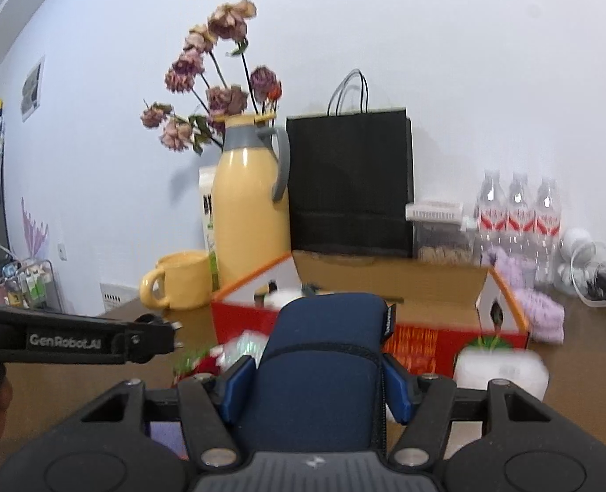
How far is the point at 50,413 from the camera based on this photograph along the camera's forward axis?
0.229 m

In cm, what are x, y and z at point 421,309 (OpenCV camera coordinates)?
(17.7, 9.2, 46.1)

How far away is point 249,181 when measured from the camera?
525mm

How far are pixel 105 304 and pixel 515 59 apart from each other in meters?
1.630

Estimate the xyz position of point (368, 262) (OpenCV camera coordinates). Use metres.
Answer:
(0.101, 0.025, 0.501)

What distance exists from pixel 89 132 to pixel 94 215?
34.9 centimetres

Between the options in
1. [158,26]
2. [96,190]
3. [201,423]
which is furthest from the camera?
[96,190]

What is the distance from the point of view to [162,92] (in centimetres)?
88.9

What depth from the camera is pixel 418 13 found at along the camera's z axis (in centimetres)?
56.5

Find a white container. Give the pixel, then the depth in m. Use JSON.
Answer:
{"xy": [498, 370], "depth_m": 0.167}

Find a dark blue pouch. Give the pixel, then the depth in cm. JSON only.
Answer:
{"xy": [323, 362], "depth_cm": 11.1}

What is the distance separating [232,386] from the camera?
9.7 centimetres

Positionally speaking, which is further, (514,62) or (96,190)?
(96,190)

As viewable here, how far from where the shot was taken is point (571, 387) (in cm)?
23.3

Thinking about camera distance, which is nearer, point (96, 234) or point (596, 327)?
point (596, 327)

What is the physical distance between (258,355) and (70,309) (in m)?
1.714

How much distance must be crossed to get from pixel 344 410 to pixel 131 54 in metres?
1.281

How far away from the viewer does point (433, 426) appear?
2.45 inches

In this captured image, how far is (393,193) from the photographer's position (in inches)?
22.52
